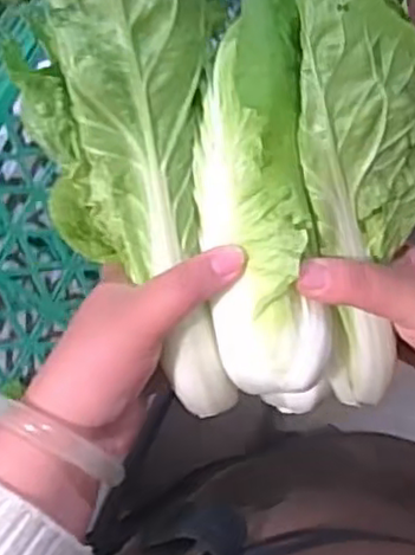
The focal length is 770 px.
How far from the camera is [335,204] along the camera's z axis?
1.242ft

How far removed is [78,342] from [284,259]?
11.0 centimetres

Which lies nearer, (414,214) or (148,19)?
(148,19)

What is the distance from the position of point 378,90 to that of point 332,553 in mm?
220

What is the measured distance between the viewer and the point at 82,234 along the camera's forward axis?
1.424 ft

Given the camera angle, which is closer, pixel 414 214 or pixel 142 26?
pixel 142 26

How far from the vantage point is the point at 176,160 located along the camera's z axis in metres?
0.381

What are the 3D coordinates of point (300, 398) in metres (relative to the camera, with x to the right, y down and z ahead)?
(0.051, 0.064, 0.434)

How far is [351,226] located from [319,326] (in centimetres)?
5.1

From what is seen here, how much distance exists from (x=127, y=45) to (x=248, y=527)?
0.262m

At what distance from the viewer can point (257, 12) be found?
0.358 meters

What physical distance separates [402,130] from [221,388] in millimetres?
159

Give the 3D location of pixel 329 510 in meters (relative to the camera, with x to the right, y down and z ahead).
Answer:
(0.067, 0.127, 0.447)

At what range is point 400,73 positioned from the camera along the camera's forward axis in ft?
1.205

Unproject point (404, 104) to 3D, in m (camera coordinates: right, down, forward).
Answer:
(0.094, -0.083, 0.366)

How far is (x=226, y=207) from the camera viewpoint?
381 millimetres

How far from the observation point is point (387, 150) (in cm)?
37.3

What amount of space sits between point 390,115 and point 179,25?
110 mm

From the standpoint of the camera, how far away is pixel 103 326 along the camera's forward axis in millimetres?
383

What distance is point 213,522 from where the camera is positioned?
440 millimetres
